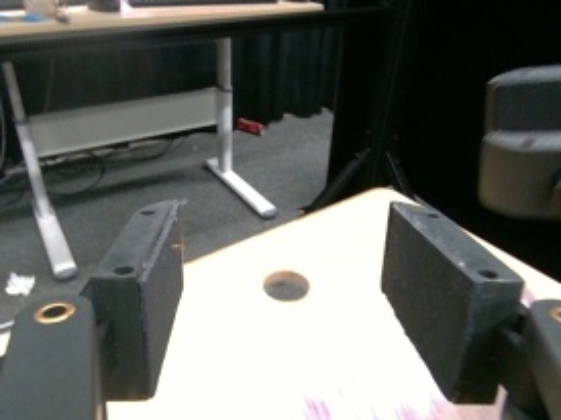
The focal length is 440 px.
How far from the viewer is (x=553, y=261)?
1281 millimetres

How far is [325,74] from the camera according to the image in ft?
8.62

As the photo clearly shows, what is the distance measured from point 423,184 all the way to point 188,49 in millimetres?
1195

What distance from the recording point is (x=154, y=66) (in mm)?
1944

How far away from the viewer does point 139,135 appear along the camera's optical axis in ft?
5.54

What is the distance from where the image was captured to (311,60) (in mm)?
2517

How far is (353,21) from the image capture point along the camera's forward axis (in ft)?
4.27

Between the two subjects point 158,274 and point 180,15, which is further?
point 180,15

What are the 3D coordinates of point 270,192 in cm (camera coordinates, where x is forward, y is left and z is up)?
(191.5, 4.9, 7.5)

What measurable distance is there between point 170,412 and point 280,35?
225.5 cm

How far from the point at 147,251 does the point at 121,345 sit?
0.055 feet

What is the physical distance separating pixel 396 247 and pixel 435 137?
1529 mm

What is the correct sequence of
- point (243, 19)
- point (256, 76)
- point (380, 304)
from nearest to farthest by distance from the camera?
point (380, 304), point (243, 19), point (256, 76)

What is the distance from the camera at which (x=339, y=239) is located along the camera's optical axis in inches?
21.34

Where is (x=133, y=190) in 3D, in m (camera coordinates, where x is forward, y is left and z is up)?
(1.809, 0.617, 0.081)

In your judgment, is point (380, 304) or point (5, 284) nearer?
point (380, 304)

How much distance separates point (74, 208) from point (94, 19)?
88.4cm

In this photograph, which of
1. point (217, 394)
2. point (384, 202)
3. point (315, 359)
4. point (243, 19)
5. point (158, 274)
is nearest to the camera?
point (158, 274)

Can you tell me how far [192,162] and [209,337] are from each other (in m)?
1.73

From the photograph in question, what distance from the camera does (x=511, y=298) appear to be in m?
0.07

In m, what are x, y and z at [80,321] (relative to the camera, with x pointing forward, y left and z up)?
(0.063, 0.029, -0.016)

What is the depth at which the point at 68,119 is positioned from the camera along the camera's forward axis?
1484 mm

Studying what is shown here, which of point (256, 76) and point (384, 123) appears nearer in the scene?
point (384, 123)
